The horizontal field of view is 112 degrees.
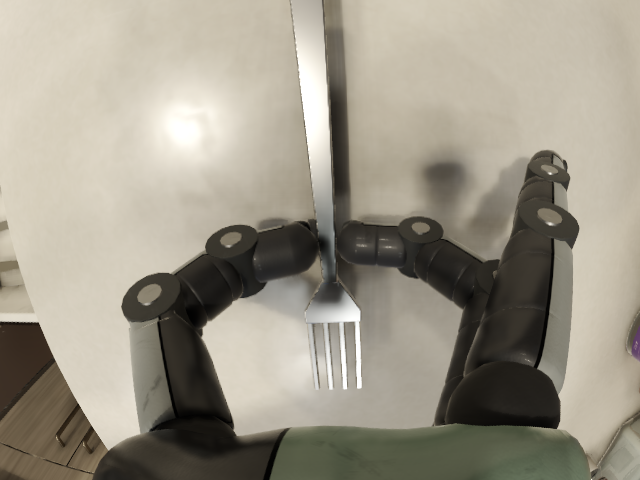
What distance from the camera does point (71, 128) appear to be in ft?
0.419

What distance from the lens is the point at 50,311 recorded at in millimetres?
155

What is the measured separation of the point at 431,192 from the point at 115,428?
10.35 inches

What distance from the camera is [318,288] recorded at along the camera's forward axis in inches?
5.21

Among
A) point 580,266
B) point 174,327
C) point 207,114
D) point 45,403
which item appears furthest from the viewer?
point 45,403

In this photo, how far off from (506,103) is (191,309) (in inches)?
6.48

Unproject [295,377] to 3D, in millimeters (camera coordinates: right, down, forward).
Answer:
(-14, 76, 171)

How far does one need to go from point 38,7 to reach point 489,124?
26.0cm

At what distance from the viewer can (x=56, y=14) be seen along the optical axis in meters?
0.108

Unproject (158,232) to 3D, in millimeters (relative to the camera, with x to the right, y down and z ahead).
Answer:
(-78, -4, 145)

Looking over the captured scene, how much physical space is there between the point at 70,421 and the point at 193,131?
0.868 meters

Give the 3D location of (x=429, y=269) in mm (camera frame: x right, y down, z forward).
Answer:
(35, 9, 100)

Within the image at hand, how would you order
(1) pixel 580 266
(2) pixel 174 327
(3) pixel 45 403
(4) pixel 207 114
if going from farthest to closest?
(3) pixel 45 403, (1) pixel 580 266, (4) pixel 207 114, (2) pixel 174 327

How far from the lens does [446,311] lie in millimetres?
164

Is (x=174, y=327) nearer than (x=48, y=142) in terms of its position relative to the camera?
Yes

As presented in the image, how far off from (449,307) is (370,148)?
93mm

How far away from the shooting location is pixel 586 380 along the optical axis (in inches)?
7.62

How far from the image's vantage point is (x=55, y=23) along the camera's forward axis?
11.0 centimetres

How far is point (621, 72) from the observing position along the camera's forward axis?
0.128 m

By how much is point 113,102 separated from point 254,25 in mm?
76

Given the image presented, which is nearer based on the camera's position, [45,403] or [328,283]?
[328,283]

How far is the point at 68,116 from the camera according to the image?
126 millimetres
